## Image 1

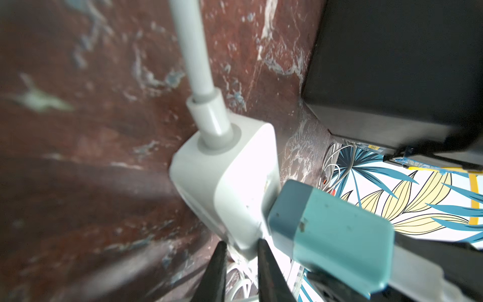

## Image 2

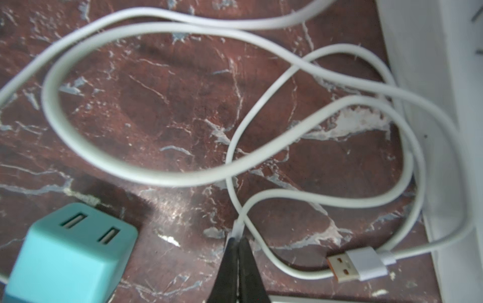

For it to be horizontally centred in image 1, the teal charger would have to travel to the left.
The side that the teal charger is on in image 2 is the left.
